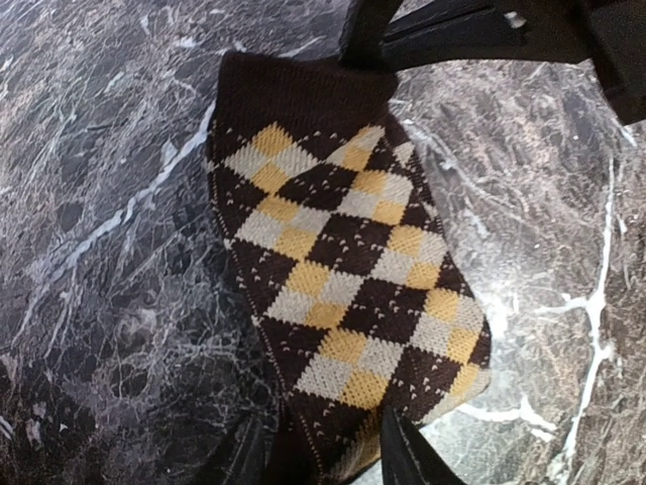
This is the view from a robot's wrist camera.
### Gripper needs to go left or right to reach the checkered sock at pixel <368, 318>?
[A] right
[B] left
[A] right

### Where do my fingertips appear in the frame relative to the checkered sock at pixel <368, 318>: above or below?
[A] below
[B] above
[A] below

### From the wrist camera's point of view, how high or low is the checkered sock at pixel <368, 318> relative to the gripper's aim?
Up 0.6 inches.

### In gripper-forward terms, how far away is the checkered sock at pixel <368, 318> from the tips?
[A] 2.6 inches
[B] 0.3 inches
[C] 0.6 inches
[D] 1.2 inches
[D] 1.2 inches

